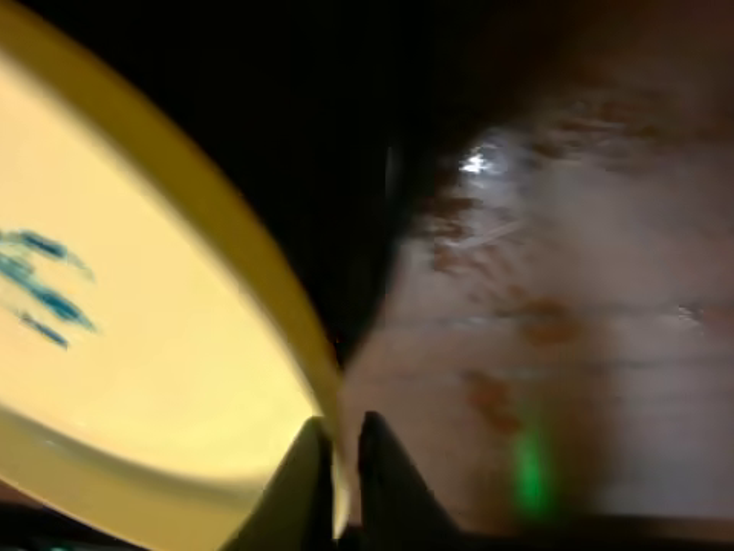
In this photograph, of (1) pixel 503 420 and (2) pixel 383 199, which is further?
(1) pixel 503 420

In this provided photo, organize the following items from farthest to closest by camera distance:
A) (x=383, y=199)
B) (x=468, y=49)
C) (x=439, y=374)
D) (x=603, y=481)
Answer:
(x=603, y=481) → (x=439, y=374) → (x=383, y=199) → (x=468, y=49)

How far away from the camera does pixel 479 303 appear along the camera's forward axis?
11.5cm

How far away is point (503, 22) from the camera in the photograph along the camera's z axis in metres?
0.072

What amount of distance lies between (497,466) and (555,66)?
134mm

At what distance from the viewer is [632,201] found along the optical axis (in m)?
0.090

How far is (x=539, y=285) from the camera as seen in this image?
10.8 cm

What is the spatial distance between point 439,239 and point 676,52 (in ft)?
0.159

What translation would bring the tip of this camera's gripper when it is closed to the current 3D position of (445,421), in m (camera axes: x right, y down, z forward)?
(0.031, 0.010, 0.060)

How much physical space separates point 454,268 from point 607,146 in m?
0.038

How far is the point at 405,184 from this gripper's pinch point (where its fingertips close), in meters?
0.054

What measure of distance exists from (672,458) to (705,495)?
25 millimetres

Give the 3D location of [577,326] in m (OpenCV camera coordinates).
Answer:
(0.047, 0.012, 0.115)

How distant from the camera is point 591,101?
78mm

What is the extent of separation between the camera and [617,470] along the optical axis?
0.513 feet

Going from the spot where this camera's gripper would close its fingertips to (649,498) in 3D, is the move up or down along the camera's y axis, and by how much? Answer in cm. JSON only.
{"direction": "down", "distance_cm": 3.7}

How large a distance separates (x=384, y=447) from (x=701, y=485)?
0.128 m

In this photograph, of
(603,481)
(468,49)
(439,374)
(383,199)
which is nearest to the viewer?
(468,49)

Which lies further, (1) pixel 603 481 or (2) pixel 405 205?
(1) pixel 603 481

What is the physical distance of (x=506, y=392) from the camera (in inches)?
5.43

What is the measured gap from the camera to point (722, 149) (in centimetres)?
8.0

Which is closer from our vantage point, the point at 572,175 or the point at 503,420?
the point at 572,175

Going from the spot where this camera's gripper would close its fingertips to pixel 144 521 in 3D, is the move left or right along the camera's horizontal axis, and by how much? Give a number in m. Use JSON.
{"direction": "left", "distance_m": 0.063}

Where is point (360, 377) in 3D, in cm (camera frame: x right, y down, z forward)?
(-0.2, 3.0, 14.5)

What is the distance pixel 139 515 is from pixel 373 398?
3.26 inches

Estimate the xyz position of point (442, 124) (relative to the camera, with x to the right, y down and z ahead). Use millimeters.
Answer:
(13, -26, 85)

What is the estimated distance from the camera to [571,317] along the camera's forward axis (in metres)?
0.113
